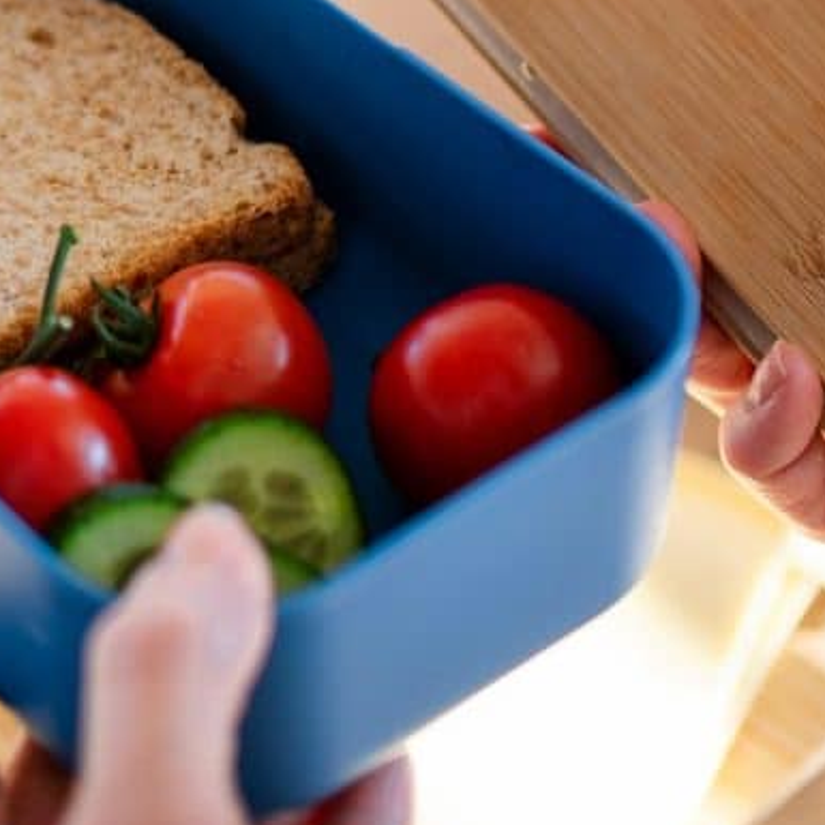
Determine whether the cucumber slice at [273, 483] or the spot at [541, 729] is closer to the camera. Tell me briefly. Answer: That's the cucumber slice at [273, 483].
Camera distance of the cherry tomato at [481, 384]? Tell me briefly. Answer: It's 0.529 meters away.
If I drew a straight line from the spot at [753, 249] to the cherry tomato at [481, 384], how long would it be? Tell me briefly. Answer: The distance is about 0.081 meters.
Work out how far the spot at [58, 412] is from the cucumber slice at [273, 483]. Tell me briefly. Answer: I'd say 0.032 meters.
